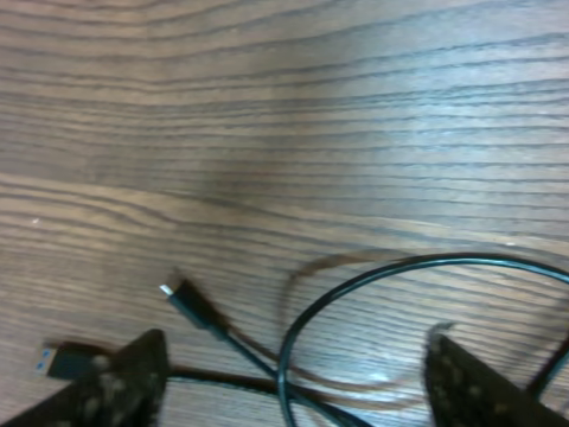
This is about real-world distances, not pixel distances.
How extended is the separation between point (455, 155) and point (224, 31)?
0.115 meters

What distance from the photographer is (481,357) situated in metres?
0.184

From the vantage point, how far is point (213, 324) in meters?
0.194

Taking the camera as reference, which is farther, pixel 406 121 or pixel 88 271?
pixel 88 271

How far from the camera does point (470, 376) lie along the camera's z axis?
0.226ft

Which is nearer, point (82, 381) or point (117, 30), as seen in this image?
point (82, 381)

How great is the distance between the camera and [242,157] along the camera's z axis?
179 millimetres

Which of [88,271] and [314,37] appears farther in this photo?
[88,271]

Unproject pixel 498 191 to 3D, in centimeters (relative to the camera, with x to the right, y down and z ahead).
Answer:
(9.5, -1.0, 16.7)

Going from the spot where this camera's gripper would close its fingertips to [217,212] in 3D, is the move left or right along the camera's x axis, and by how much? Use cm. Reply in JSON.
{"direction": "left", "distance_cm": 3.5}

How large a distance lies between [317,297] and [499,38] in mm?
139

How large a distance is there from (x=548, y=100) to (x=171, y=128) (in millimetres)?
166

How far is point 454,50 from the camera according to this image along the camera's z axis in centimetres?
15.8

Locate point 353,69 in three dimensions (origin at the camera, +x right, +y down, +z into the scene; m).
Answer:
(0.030, -0.062, 0.165)

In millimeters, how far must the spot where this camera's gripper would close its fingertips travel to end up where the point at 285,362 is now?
108

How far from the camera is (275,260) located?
18.8 centimetres

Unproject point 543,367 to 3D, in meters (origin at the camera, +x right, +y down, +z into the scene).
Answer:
(0.126, 0.075, 0.181)

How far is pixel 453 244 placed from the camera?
17.4cm

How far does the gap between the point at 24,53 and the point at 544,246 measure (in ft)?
0.840

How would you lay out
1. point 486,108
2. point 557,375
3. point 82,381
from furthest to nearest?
point 557,375 > point 486,108 > point 82,381

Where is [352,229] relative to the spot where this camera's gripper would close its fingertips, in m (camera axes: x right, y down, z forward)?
(0.029, -0.026, 0.084)

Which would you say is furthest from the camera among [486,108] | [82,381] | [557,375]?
[557,375]

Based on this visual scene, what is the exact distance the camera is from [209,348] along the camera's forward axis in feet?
0.665

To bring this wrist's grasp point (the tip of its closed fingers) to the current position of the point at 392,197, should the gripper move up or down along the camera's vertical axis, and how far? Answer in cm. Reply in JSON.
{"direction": "up", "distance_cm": 4.1}

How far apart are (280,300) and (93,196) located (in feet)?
0.348

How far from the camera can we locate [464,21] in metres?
0.155
